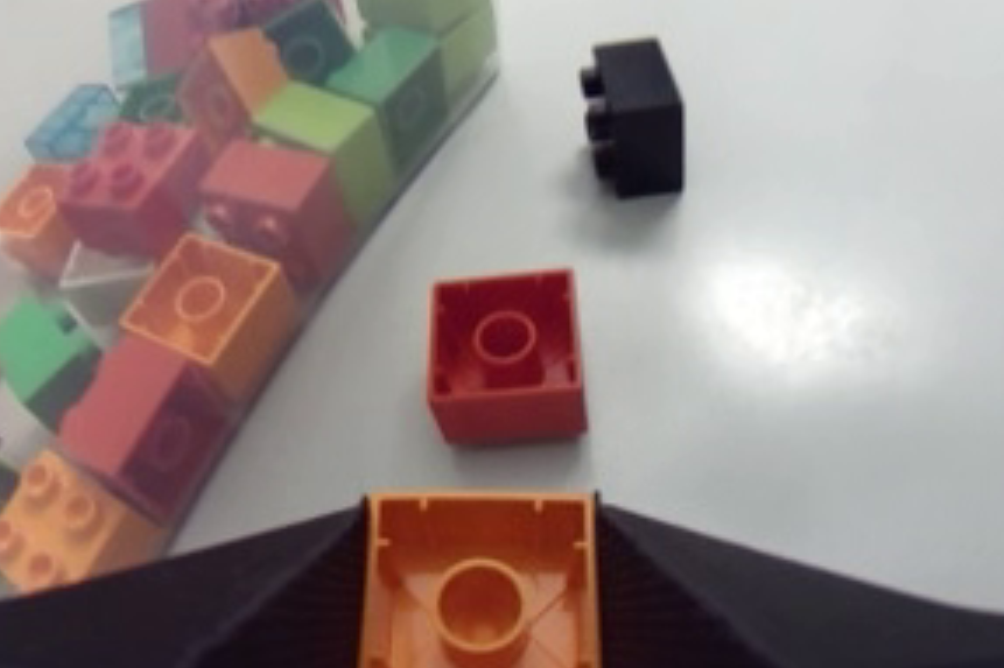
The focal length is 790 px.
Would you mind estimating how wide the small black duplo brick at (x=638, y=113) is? 2.5 centimetres
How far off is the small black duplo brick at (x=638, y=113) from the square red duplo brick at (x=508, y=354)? 6.9 centimetres
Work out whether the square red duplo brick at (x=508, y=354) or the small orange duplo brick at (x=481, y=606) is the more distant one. the square red duplo brick
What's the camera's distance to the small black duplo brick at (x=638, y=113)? 18.9 centimetres
